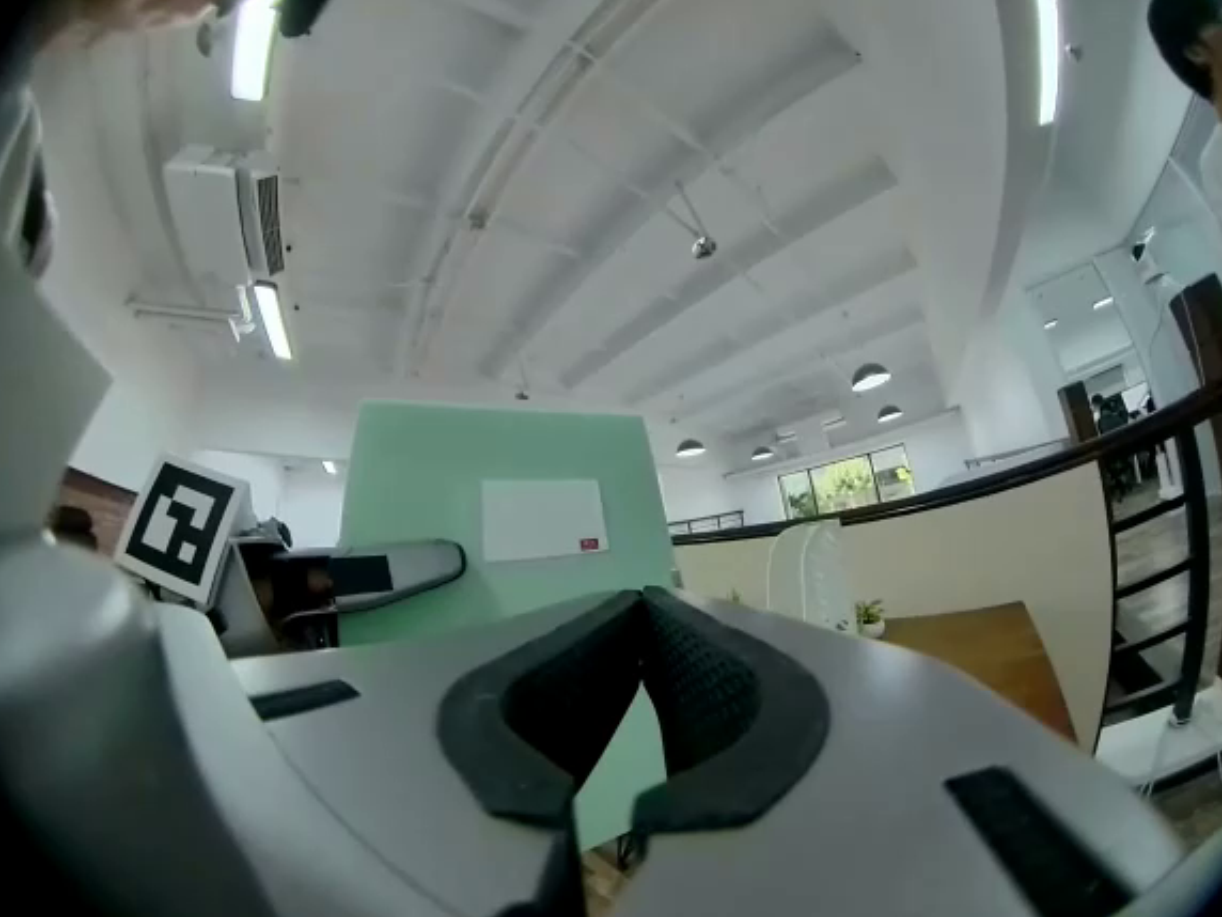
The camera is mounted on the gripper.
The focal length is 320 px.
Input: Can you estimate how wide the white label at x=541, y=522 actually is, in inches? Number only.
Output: 2.2
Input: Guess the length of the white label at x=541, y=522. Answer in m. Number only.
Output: 0.090
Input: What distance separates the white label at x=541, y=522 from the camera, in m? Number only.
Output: 0.223
